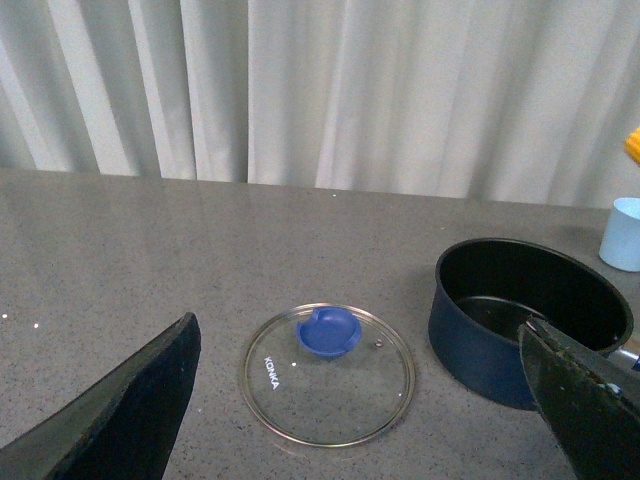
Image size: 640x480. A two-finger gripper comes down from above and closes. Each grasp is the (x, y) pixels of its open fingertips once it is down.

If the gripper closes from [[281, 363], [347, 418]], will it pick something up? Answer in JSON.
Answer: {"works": false, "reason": "slips"}

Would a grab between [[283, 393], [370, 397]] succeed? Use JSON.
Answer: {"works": false, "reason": "misses"}

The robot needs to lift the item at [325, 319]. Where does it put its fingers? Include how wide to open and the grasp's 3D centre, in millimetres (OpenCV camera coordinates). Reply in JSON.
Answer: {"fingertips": [[284, 350], [370, 354]], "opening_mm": 82, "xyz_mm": [8, 102, 380]}

